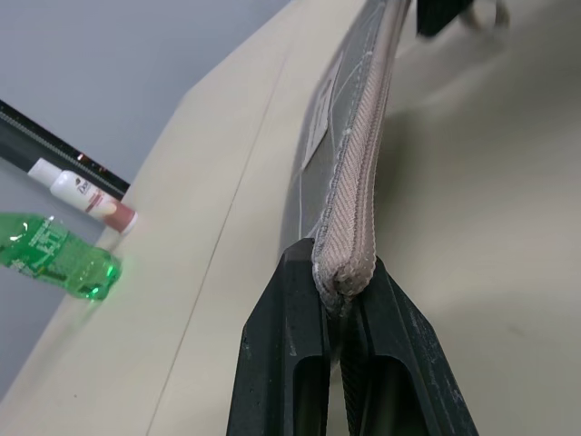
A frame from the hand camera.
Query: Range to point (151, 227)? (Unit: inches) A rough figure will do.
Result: 18
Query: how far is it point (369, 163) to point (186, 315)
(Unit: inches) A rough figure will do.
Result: 9
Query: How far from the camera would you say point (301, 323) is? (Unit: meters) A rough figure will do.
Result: 0.06
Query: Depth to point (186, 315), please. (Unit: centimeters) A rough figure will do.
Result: 27
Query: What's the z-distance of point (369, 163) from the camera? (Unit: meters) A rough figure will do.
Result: 0.08
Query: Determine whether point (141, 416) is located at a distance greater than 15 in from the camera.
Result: No
